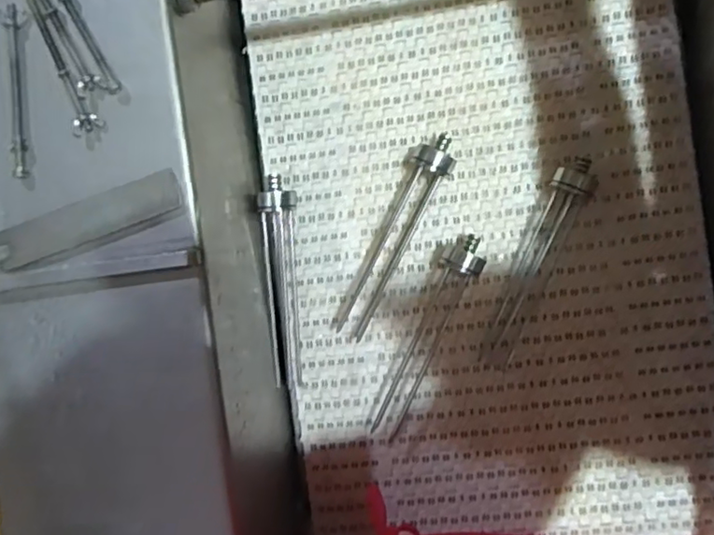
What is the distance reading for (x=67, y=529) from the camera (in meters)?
0.470

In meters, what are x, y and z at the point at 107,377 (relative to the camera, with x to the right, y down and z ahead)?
(-0.182, 0.080, 0.464)

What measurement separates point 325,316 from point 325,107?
19.8 cm

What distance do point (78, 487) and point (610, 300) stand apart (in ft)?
1.516

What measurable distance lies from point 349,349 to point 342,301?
0.045 meters

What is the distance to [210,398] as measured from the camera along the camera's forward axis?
45.9cm

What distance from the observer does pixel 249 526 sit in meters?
0.486

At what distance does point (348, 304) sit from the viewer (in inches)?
23.53

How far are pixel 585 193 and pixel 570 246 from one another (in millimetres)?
56

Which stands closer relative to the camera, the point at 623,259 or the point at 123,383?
the point at 123,383

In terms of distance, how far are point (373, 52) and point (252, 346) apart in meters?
0.291

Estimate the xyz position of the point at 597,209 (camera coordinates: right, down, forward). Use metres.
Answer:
(0.214, -0.051, 0.564)

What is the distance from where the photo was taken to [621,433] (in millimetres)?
568

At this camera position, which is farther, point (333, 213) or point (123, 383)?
point (333, 213)

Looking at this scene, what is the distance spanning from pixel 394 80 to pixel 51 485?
44.1 cm

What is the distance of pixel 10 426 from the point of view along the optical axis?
47.5cm

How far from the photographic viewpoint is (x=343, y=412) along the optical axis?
604mm

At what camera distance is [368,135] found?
1.945ft

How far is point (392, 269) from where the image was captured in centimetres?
59.0

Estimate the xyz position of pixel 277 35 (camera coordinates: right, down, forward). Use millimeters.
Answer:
(-76, -221, 604)
